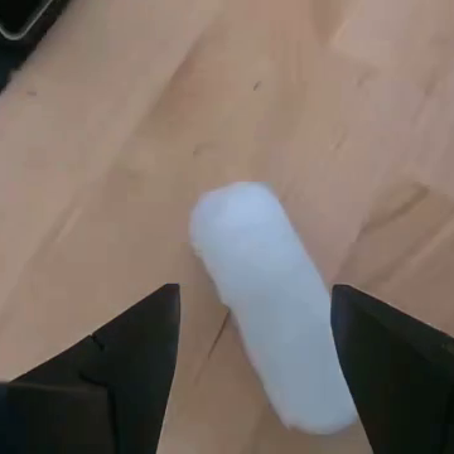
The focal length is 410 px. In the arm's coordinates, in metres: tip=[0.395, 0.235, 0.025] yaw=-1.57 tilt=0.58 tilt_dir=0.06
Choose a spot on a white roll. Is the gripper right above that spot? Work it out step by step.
White roll: pixel (273, 303)
Spot straight below the gripper: (259, 302)
Gap right in the picture: about 0.005 m
Gap up in the picture: about 0.000 m
Picture right, in the arm's axes = (cos(yaw), sin(yaw)) = (cos(-1.57), sin(-1.57)) = (0.001, -1.000)
Picture up, in the arm's axes = (-sin(yaw), cos(yaw)) = (1.000, 0.001)
Move = gap right * picture right + gap up * picture up = 0.005 * (0.001, -1.000) + 0.000 * (1.000, 0.001) = (0.000, -0.005) m
Goal = tip + move = (0.395, 0.235) + (0.000, -0.005) = (0.395, 0.230) m
Distance to move = sqrt(0.000^2 + (-0.005)^2) = 0.005 m
Lined up (within 0.02 m)? 0.005 < 0.02, so yes
